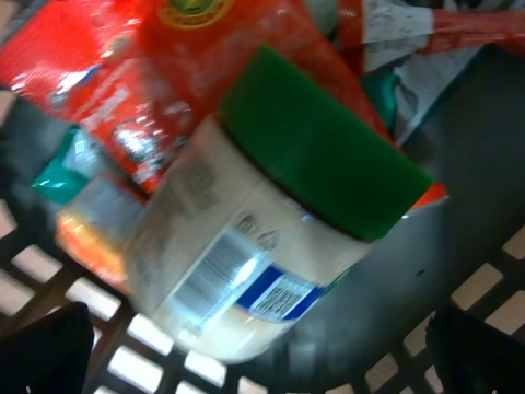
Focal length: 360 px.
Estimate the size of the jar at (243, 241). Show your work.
True size ≈ 7.8 cm
Edge pixels: (169, 334), (348, 112)
Apparent size = √((348 − 169)² + (334 − 112)²) = 285 px
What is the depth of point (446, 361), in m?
0.086
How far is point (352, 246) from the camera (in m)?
0.095
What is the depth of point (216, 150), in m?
0.093
